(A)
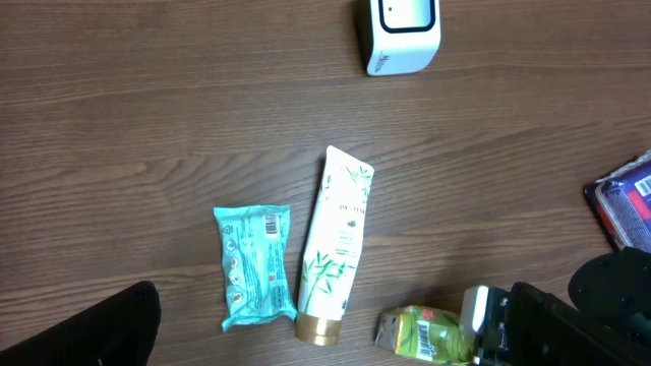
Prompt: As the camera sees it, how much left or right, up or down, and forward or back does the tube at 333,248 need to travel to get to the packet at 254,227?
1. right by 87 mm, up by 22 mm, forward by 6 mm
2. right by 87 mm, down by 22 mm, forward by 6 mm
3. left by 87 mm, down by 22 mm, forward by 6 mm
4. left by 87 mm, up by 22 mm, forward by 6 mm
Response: 4.

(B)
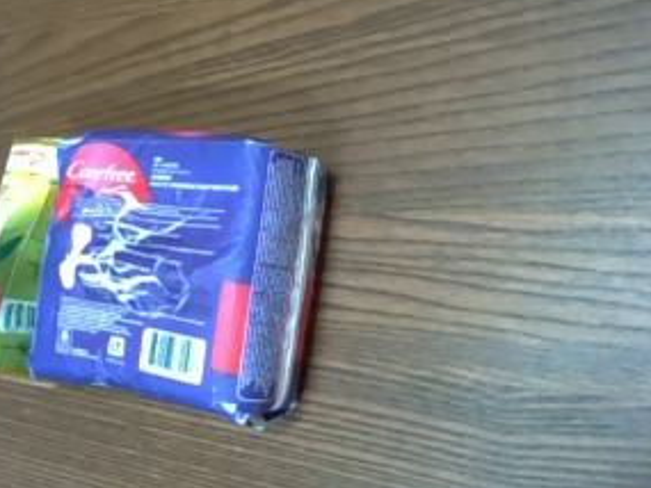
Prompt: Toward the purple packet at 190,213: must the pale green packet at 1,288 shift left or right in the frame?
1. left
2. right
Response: 2.

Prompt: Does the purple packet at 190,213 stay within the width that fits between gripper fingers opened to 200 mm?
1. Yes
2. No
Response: 1.

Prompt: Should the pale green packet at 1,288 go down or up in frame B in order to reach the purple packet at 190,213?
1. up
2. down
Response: 1.

